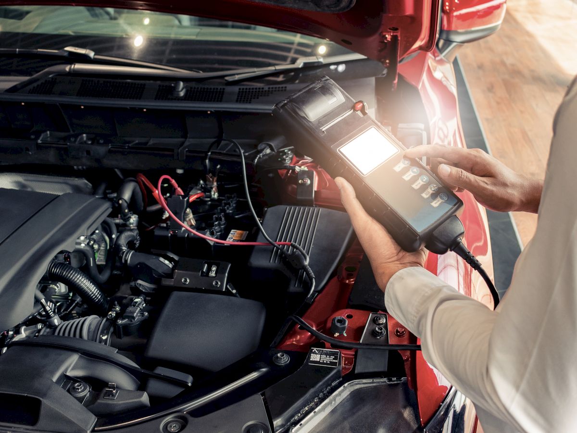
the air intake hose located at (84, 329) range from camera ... 1.46 m.
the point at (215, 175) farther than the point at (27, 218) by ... 0.23 m.
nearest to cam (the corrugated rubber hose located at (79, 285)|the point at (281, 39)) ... The corrugated rubber hose located at (79, 285).
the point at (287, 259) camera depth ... 1.51 m.
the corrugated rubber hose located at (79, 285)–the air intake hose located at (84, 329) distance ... 0.09 m.
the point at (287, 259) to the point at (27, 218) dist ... 0.52 m.
